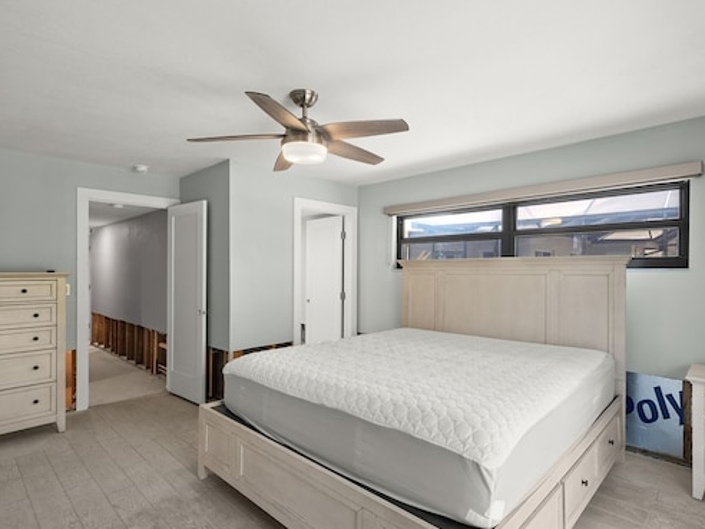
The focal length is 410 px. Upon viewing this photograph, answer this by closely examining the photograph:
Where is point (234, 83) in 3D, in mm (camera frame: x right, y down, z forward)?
(-659, -1012, 2378)

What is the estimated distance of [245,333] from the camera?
13.2ft

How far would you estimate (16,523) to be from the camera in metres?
2.18

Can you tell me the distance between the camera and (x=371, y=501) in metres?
1.56

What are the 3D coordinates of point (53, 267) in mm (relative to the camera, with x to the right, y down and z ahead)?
(-2728, 34, 3912)

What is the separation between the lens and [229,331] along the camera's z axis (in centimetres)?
391

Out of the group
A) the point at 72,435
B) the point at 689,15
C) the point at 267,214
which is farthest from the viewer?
the point at 267,214

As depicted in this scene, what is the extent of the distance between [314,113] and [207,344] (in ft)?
8.50

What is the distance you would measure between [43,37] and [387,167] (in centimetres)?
281

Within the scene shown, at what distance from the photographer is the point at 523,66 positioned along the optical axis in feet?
6.93

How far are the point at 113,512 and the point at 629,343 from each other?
3525mm

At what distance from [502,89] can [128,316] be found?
595 cm

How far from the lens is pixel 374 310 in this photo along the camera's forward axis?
486 centimetres

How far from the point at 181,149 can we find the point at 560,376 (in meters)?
3.39

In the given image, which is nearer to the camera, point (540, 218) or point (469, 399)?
point (469, 399)

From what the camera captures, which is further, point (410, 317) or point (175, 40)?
point (410, 317)

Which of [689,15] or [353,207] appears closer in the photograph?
[689,15]

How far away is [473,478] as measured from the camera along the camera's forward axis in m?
1.36

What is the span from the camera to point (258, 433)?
2.20 m

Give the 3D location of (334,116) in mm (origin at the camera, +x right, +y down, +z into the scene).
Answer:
(-114, -989, 2797)

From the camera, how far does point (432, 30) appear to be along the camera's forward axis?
1.83 m

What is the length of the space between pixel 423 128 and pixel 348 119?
1.91 feet

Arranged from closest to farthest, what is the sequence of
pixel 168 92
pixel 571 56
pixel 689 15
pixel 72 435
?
1. pixel 689 15
2. pixel 571 56
3. pixel 168 92
4. pixel 72 435
